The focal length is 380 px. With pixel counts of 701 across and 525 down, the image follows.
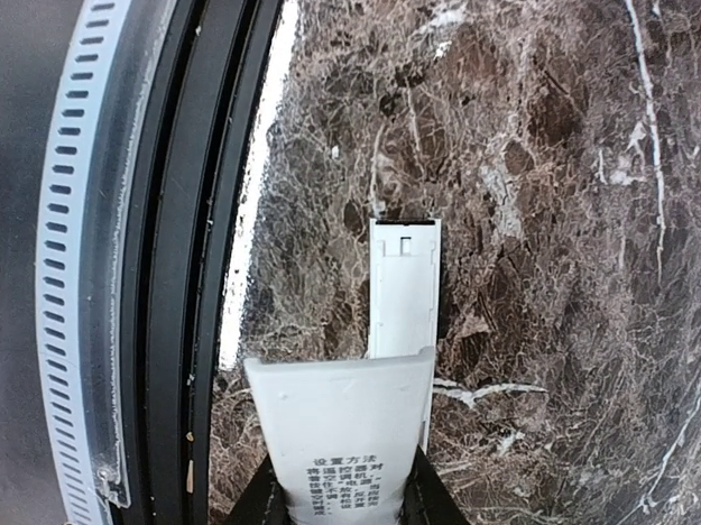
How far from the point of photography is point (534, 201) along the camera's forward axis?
0.17 metres

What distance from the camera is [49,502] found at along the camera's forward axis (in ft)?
0.68

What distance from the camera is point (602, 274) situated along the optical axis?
0.18m

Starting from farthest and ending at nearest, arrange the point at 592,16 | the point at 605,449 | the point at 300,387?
1. the point at 605,449
2. the point at 592,16
3. the point at 300,387

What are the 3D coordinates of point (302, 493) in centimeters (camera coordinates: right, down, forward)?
(-1.0, 4.9, 7.2)

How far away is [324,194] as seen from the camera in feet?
0.57

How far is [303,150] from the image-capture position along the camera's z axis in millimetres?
171

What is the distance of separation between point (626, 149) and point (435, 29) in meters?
0.12

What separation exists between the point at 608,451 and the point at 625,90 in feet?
0.74

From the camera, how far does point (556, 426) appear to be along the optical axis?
19.3 centimetres

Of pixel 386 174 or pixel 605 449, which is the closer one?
pixel 386 174

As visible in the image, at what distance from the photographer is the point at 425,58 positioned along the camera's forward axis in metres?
0.16

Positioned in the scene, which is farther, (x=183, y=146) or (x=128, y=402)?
(x=128, y=402)

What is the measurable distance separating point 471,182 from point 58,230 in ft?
0.73

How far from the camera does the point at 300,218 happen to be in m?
0.18

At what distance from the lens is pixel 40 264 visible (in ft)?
0.58

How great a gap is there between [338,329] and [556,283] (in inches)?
4.53

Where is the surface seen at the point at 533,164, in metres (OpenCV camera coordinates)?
(0.090, -0.048, 0.171)

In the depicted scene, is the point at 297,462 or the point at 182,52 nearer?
the point at 297,462

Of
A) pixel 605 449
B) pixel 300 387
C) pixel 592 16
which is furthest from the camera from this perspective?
pixel 605 449

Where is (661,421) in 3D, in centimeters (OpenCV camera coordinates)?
(22.0, 11.1, 19.4)

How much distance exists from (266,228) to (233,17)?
4.34 inches
